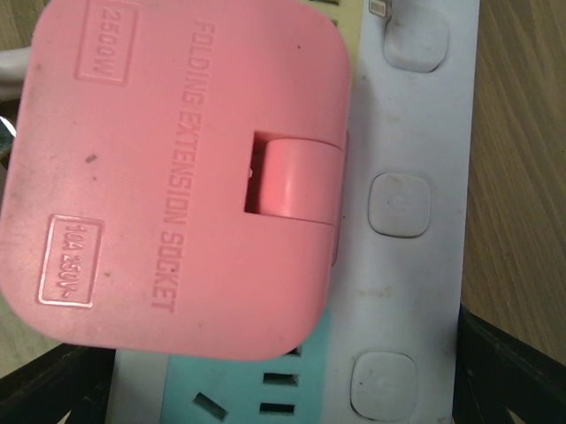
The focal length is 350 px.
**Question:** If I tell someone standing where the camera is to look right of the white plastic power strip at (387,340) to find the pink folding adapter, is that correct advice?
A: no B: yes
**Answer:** A

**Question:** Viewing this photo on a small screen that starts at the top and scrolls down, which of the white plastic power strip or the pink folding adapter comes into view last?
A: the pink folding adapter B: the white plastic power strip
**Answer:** B

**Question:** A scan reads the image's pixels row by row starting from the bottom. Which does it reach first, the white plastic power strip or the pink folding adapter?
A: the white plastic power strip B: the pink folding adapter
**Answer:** A

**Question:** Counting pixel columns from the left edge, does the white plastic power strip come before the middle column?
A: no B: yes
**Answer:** A

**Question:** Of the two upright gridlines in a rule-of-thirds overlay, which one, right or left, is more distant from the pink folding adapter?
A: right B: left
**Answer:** A

